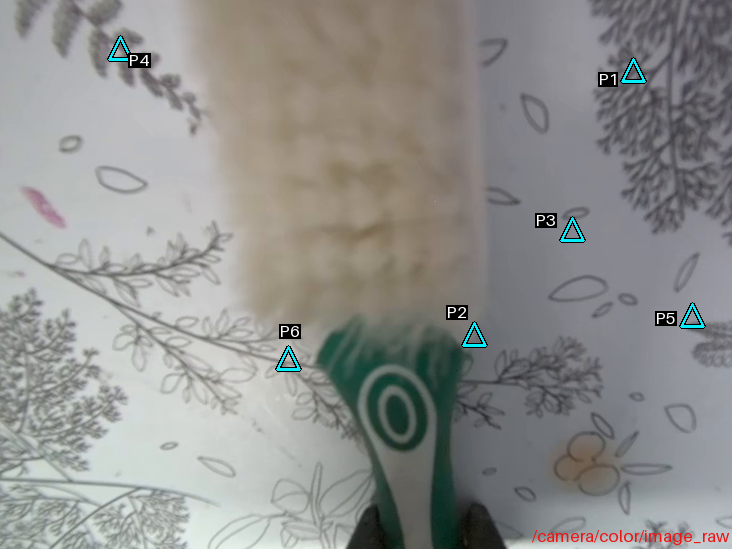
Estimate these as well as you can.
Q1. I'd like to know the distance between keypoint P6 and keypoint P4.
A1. 2.3 inches

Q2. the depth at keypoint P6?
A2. 3.4 inches

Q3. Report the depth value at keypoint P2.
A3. 3.1 inches

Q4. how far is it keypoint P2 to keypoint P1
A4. 2.0 inches

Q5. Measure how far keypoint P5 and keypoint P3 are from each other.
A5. 1.2 inches

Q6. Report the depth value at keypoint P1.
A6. 2.5 inches

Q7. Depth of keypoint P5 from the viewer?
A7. 2.8 inches

